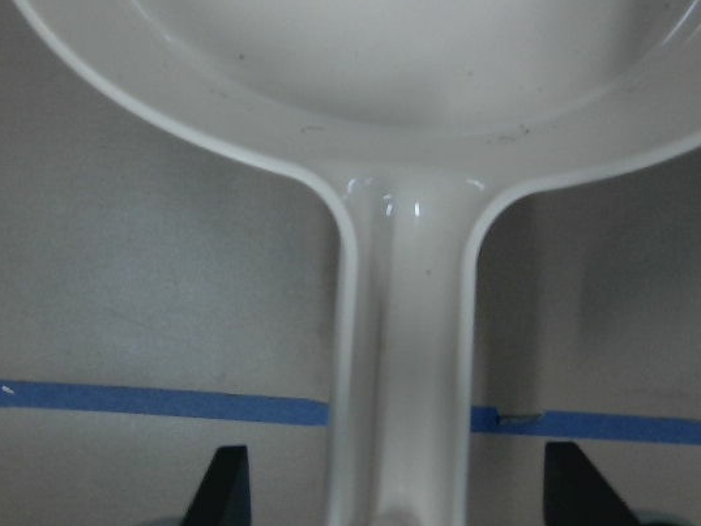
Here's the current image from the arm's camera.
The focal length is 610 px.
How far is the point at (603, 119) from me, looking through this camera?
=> 0.171 meters.
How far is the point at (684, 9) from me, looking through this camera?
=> 0.182 meters.
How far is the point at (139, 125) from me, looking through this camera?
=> 0.194 meters.
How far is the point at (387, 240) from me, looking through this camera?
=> 0.136 meters.
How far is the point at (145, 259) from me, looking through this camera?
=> 0.203 meters.
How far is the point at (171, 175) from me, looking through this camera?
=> 0.197 meters.
